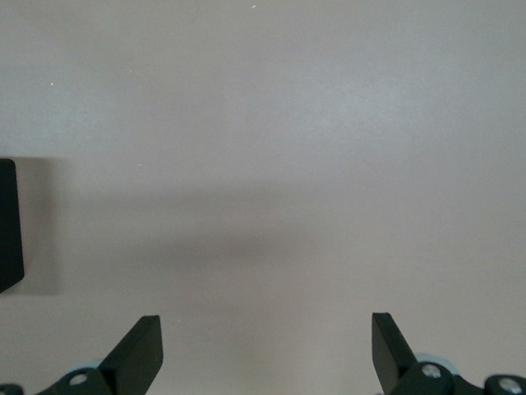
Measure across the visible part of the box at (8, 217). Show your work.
Physical size: about 22.3 cm
Opposite edges: (8, 159), (8, 288)
Size in pixels = 288 - 159 = 129 px
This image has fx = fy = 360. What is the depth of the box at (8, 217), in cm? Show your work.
Distance from the camera = focal length * physical size / size in pixels = 360 * 22.3 / 129 = 62.2 cm
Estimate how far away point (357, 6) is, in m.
0.575
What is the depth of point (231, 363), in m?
0.671
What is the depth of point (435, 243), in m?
0.623
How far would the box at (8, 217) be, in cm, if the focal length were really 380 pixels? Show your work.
Distance from the camera = focal length * physical size / size in pixels = 380 * 22.3 / 129 = 65.7 cm
